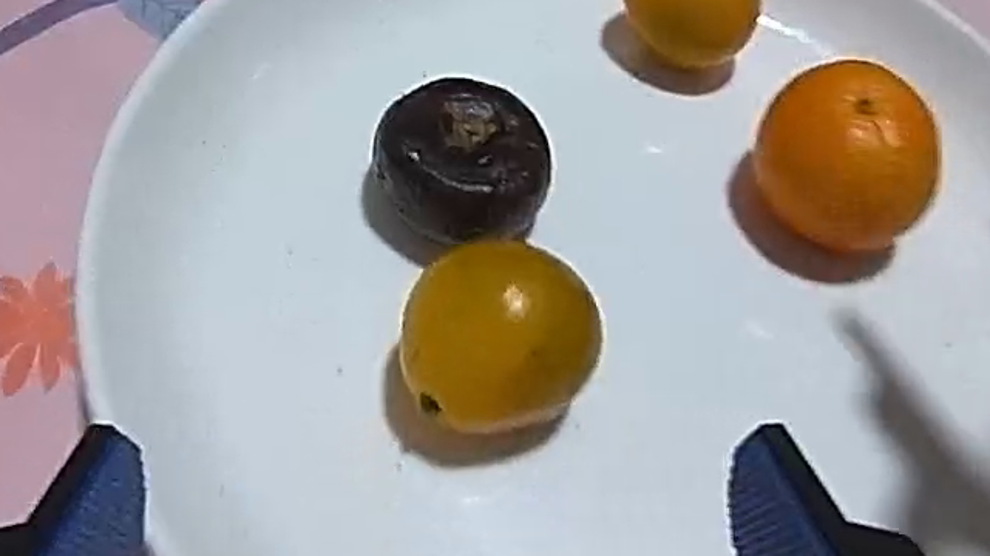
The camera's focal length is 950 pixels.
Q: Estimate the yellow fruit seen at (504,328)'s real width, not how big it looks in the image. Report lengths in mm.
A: ~38 mm
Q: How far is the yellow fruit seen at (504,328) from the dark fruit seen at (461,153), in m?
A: ~0.05 m
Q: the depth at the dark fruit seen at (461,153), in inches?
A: ~8 in
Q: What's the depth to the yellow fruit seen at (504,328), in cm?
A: ~17 cm
